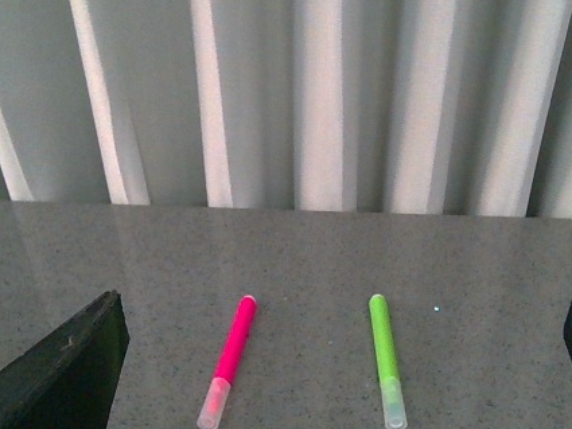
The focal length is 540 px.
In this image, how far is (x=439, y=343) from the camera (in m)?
0.462

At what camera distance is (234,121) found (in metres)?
0.607

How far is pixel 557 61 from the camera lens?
1.734 feet

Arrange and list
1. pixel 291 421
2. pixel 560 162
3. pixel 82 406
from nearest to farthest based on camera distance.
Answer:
pixel 82 406, pixel 291 421, pixel 560 162

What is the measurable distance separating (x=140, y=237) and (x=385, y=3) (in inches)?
14.72

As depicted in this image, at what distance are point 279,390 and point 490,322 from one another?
0.204 meters

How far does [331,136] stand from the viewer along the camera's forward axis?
1.982 feet

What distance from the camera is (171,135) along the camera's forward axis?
65.8cm

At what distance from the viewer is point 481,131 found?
623mm

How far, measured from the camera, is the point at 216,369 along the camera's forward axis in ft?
1.409

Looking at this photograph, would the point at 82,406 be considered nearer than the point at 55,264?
Yes

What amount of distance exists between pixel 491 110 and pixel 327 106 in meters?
0.188

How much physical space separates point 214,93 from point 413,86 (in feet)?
0.708

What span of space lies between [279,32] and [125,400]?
0.399 m

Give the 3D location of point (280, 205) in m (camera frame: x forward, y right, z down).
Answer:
(0.705, -0.007, -0.013)

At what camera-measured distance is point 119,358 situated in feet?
0.325

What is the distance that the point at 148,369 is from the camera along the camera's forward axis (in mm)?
444

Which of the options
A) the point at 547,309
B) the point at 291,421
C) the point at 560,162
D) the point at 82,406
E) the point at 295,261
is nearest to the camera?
the point at 82,406

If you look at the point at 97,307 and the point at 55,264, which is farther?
the point at 55,264

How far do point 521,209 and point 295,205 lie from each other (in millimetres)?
277

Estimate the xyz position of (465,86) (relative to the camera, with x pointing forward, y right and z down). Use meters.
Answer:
(0.584, 0.198, -0.142)

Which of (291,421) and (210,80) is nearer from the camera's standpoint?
(291,421)

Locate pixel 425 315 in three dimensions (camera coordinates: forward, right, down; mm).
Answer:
(492, 128, 92)
